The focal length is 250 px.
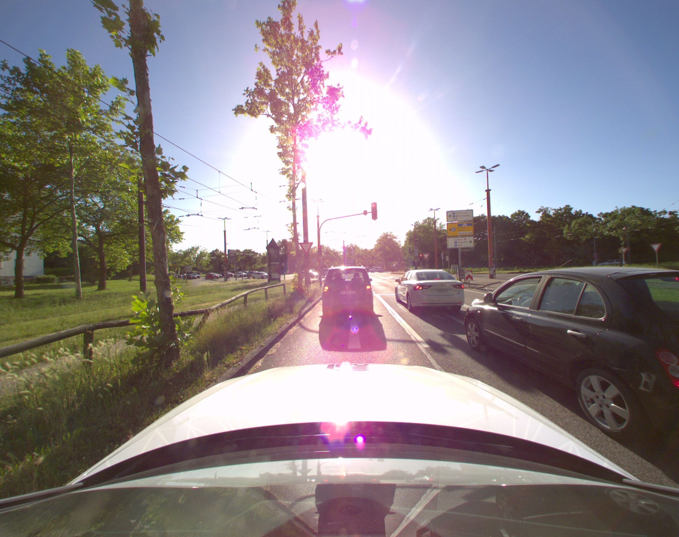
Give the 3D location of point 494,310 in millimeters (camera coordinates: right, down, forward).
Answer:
(2409, 687, 4070)

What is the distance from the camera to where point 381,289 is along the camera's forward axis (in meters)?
18.7

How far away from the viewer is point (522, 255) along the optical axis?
62.7 m

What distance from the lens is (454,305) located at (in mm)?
8316

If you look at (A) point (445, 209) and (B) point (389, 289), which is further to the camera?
(A) point (445, 209)

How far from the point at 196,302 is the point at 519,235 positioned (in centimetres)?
6806

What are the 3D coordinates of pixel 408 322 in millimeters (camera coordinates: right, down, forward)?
(1790, 1521, 7094)

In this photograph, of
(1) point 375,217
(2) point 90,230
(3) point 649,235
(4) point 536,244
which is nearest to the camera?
(1) point 375,217

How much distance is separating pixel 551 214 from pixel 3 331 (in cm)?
8031

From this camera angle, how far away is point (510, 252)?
64328 mm

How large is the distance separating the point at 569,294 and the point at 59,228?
121ft

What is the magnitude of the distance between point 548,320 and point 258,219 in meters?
22.1

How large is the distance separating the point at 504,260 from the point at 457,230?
53513 millimetres

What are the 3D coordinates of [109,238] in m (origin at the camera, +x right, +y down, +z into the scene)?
(-28.88, -3.43, 31.31)

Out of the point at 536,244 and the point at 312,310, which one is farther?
the point at 536,244

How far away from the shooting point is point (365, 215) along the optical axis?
17.2m

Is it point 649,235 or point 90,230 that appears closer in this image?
point 90,230

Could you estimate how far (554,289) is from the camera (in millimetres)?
3195

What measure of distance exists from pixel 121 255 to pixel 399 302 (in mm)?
36964

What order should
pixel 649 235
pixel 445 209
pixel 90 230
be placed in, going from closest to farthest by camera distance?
pixel 445 209, pixel 90 230, pixel 649 235

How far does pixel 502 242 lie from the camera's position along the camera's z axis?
5916 cm

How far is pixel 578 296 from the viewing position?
3072mm

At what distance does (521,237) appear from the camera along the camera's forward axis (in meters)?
67.5
